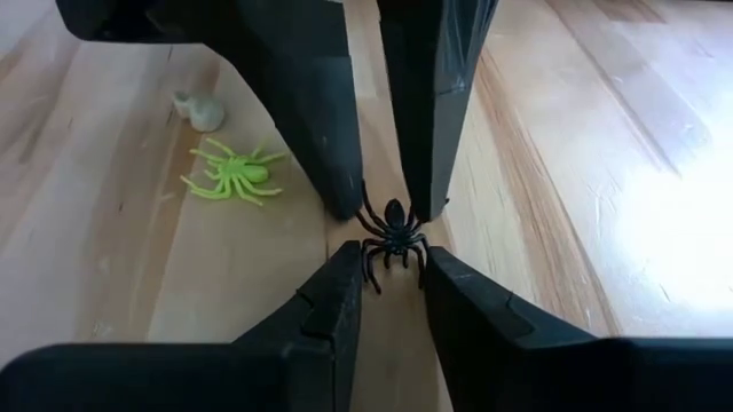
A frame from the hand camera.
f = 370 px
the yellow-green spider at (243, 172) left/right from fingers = Left: 0.051 m
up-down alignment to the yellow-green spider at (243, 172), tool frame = Up: 0.021 m
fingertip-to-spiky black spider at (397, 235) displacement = Left: 0.000 m; up: 0.006 m; forward: 0.008 m
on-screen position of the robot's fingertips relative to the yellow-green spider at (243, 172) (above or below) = Below
